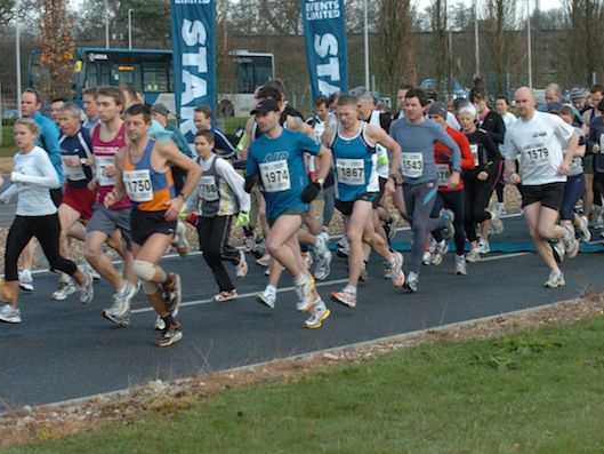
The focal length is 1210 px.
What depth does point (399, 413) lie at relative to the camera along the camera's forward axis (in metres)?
6.90

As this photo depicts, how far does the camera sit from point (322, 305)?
33.9 ft

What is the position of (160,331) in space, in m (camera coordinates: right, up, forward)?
(-1.16, -0.85, 9.96)

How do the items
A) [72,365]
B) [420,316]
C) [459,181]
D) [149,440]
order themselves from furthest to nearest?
[459,181] > [420,316] > [72,365] > [149,440]

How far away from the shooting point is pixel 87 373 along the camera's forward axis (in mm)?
8681

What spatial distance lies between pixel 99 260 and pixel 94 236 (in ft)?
0.74

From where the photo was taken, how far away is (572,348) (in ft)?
27.9

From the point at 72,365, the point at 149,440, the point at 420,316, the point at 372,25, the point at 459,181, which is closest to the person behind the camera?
the point at 149,440

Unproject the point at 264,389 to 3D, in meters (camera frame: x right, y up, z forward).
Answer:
(-0.24, -1.02, 7.59)

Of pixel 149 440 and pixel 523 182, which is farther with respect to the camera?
pixel 523 182

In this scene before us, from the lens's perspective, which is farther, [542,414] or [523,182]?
[523,182]

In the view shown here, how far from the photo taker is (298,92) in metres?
50.8

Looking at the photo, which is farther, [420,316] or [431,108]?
[431,108]

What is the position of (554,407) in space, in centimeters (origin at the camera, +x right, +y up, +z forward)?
(144, -103, 691)

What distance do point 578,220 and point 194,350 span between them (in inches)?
295

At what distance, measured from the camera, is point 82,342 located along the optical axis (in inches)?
391

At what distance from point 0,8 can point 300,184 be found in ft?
195

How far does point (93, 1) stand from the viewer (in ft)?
244

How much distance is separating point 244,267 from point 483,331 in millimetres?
3580

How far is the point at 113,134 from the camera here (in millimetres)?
10691

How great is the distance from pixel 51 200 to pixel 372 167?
119 inches

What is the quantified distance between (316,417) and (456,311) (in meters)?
4.23

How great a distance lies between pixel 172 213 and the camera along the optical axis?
952 cm
